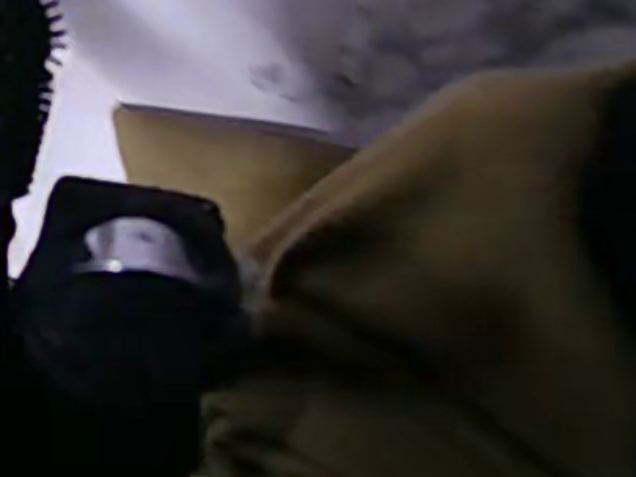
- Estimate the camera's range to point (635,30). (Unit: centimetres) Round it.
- 14 centimetres
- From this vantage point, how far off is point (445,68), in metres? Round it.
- 0.16 metres
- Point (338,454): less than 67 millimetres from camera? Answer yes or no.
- no
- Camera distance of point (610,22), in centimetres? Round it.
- 14 centimetres
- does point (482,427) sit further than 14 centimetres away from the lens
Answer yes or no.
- no
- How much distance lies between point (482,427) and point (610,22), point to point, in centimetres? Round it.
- 7 centimetres
